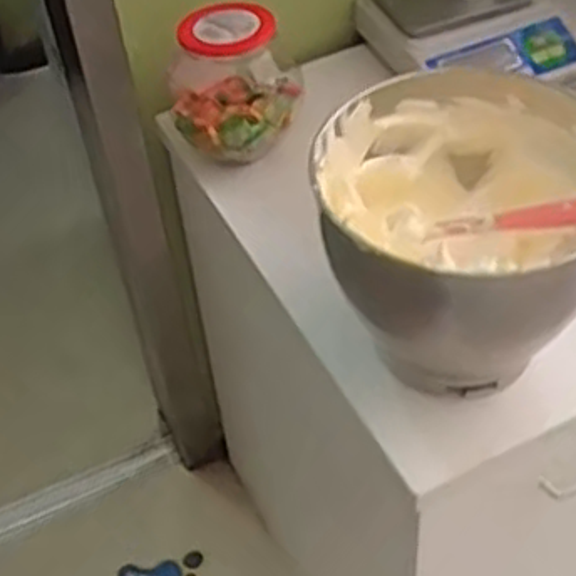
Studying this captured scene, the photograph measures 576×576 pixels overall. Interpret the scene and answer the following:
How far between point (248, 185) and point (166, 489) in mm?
782

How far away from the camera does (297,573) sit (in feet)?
5.328

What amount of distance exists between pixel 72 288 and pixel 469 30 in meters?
1.279

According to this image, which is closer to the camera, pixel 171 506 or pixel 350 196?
pixel 350 196

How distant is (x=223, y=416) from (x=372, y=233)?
1.018m

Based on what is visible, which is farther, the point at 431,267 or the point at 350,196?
the point at 350,196

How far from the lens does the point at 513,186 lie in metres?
0.852

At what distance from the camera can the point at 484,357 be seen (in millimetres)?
800

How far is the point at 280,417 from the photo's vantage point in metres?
1.644

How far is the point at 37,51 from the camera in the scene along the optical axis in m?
2.603

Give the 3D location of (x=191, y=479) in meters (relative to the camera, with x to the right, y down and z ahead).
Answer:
(-0.174, 0.347, 1.756)

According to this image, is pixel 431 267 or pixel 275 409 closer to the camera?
pixel 431 267

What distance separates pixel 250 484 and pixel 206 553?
136 millimetres

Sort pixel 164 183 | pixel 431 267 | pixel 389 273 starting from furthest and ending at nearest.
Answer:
pixel 164 183
pixel 389 273
pixel 431 267

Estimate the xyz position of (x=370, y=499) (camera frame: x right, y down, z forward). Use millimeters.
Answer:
(131, 333, 1523)

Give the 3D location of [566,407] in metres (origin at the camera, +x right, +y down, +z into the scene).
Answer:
(0.247, 0.106, 0.851)

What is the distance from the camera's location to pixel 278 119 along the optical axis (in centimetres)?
106.8

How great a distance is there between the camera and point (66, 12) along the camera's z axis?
3.952 ft

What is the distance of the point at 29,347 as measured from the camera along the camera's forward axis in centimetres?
210.2

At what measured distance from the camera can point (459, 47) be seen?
1.140 meters

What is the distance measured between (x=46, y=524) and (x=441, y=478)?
106.6cm

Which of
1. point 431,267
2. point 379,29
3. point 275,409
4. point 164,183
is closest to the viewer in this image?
point 431,267

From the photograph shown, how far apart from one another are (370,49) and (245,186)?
11.02 inches
